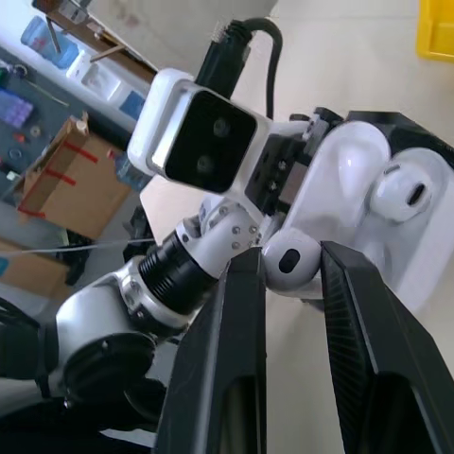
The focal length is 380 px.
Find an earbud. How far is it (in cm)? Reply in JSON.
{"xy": [402, 193], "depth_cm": 11.6}
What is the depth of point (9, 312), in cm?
29.7
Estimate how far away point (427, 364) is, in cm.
6.0
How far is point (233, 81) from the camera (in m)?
0.180
